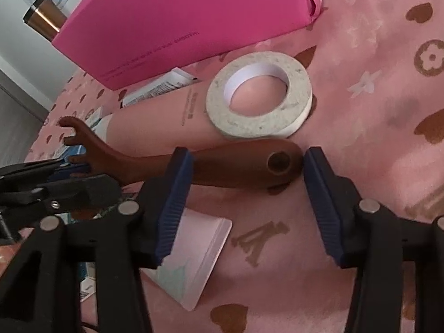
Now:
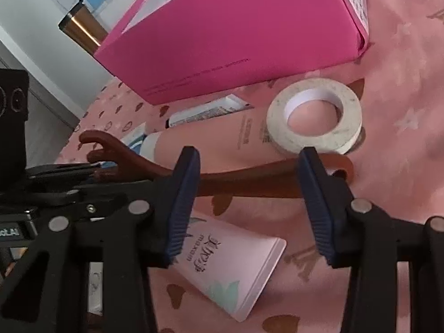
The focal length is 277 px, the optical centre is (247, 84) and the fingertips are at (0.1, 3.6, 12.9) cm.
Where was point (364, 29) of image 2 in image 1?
out of view
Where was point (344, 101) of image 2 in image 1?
[290, 73]
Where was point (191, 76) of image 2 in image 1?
[144, 56]
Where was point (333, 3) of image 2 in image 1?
out of view
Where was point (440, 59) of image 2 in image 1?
[398, 19]
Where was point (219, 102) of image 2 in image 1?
[165, 78]
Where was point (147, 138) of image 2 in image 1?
[101, 122]
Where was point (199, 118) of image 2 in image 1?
[148, 96]
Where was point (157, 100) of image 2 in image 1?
[115, 85]
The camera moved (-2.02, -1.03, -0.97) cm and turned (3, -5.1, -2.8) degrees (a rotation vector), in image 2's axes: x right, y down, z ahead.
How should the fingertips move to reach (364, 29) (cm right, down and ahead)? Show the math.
Same point in image 1: out of view, so can't triangulate
Depth by eye ~ 19.0 cm
Right of the camera ~ 8.7 cm
Down from the camera ~ -4.1 cm
Offset = (right, down, depth) - fingertips = (8.7, -4.1, 19.0) - (0.1, 3.6, 12.9) = (8.6, -7.7, 6.1) cm
Would the fingertips close on that exact spot? no
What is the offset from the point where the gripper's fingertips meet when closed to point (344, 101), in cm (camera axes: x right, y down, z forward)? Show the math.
Same point in image 1: (290, 73)
Lens distortion: too large to triangulate
Depth by eye ~ 16.0 cm
Right of the camera ~ 5.9 cm
Down from the camera ~ 1.0 cm
Offset = (right, down, depth) - fingertips = (5.9, 1.0, 16.0) - (0.1, 3.6, 12.9) = (5.8, -2.6, 3.1) cm
Would the fingertips close on that exact spot? no
